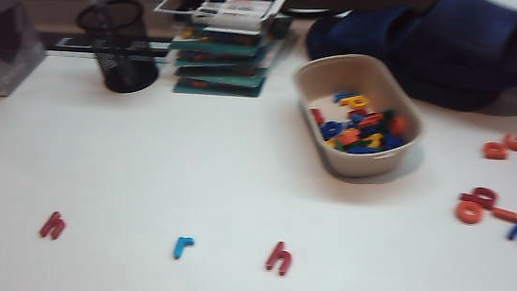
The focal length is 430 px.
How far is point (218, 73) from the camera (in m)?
0.62
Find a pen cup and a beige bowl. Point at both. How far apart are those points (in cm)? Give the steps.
Pen cup: at (115, 29), depth ≈ 56.8 cm
Beige bowl: at (326, 77), depth ≈ 56.4 cm
Offset in the image plane ≈ 28.3 cm
Depth offset = 56.8 - 56.4 = 0.4 cm
Straight-line distance = √(offset in the image plane² + depth offset²) = √(28.3² + 0.4²) = 28.3 cm
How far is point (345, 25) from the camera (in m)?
0.60
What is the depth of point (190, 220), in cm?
46.1
